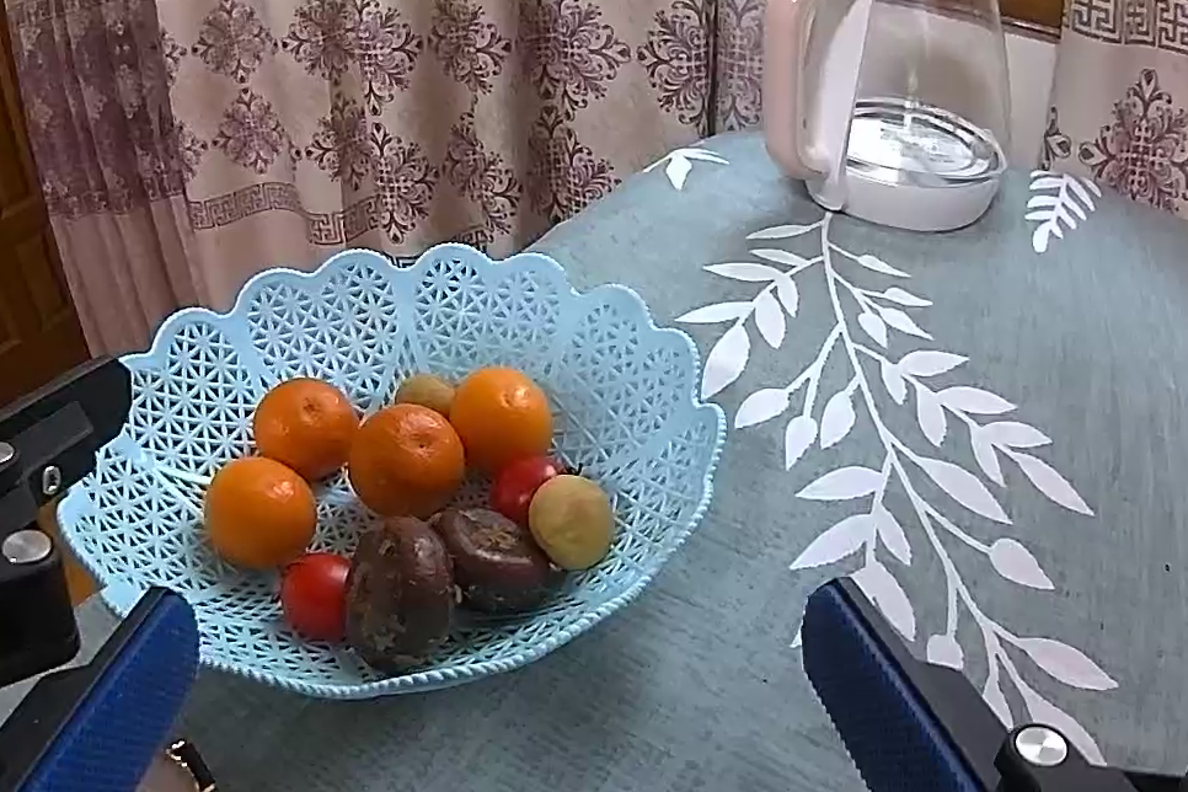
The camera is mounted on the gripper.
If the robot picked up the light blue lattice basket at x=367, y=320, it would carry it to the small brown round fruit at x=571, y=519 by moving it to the right in the frame.
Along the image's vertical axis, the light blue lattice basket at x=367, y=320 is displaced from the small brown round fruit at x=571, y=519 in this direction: up.
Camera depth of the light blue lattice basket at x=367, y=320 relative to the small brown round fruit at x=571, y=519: farther.
